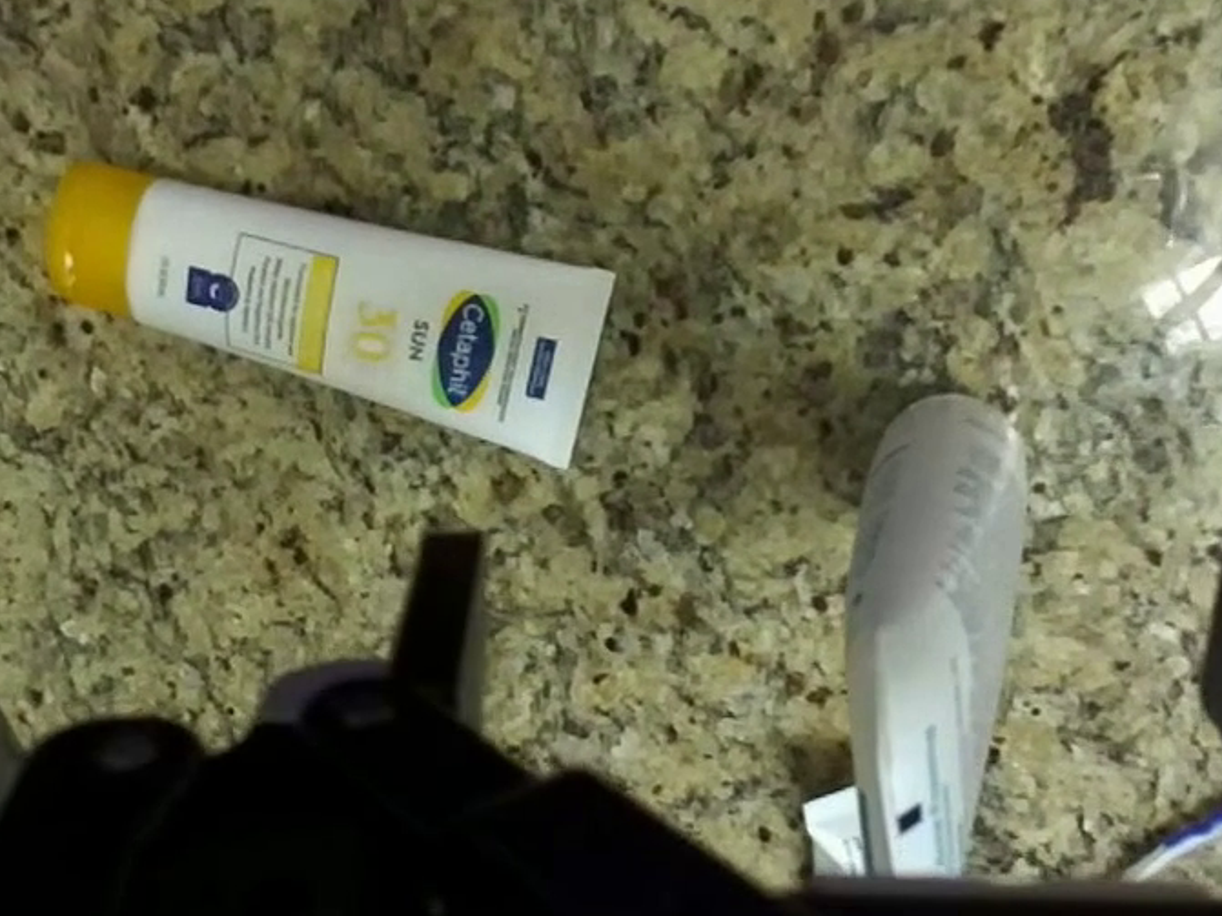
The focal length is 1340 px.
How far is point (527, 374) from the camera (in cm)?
38.1
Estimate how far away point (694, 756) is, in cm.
40.7
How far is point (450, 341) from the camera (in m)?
0.38
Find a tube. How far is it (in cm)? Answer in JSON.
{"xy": [445, 330], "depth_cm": 37.8}
